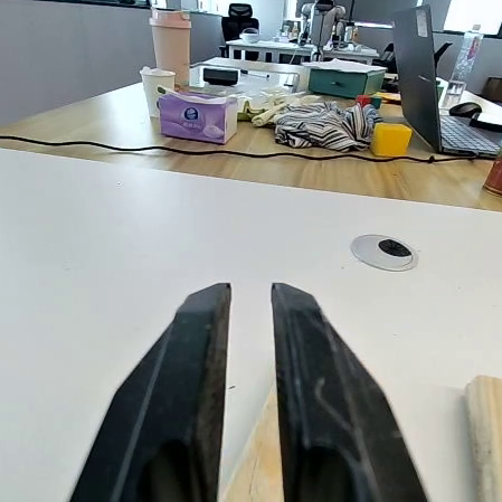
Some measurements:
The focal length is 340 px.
(1) I'm trying to figure out the layout here. Is the laptop on the left or the right of the striped cloth at pixel (x=318, y=124) in the photo? Return JSON.
Solution: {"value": "right"}
(2) What is the depth of the small round disc relative to the striped cloth at pixel (x=318, y=124), as seen from the camera: closer or farther? Return JSON.
Solution: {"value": "closer"}
(3) Imagine the robot picked up the laptop and placed it at the small round disc. Would it have moved the object closer to the camera or farther from the camera? Return JSON.
Solution: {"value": "closer"}
(4) The gripper's maximum opening is 2.8 centimeters. Is the yellow block at pixel (x=390, y=139) narrow enough to go between the fingers? Return JSON.
Solution: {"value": false}
(5) Which direction must the yellow block at pixel (x=390, y=139) be moved, horizontally, to be centred in the photograph? Return JSON.
Solution: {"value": "left"}
